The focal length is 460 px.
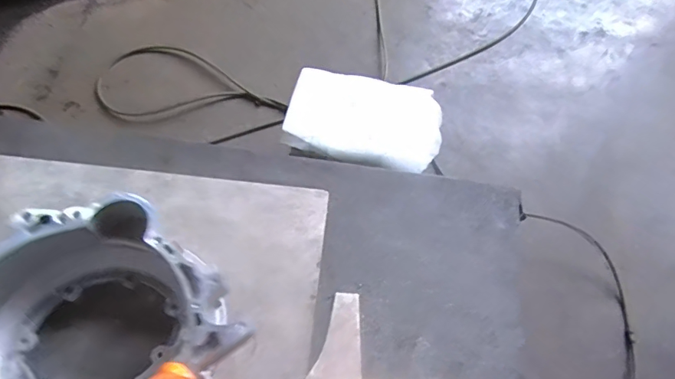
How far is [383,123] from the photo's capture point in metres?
1.088

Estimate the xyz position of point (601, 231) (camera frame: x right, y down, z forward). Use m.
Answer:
(0.738, 0.118, 1.259)

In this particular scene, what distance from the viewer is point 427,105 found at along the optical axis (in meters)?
1.121

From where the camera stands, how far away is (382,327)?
2.646ft

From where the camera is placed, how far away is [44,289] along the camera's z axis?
67.5cm

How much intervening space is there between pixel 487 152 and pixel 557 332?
55.9 cm

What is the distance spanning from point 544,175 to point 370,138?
61.2 cm

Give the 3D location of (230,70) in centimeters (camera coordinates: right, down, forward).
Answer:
(-35.7, -40.0, 157.0)

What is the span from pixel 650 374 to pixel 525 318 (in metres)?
0.310

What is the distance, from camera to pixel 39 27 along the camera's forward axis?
1609 mm

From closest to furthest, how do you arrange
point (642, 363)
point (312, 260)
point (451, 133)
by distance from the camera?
point (312, 260) → point (642, 363) → point (451, 133)

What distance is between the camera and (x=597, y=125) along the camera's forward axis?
141.6 centimetres

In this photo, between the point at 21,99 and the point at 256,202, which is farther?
the point at 21,99

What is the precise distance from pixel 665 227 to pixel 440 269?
2.834 feet

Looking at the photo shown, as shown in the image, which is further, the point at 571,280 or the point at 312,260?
the point at 571,280

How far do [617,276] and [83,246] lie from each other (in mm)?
1248

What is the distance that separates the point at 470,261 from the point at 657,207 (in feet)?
2.674

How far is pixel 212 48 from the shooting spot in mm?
1591

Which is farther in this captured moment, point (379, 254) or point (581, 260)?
point (581, 260)

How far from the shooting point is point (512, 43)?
158.9 cm

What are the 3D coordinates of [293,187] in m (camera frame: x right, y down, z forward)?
(-0.087, -0.004, 0.916)

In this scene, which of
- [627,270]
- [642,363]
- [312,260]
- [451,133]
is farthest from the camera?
[451,133]

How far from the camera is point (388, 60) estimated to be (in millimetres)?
1578
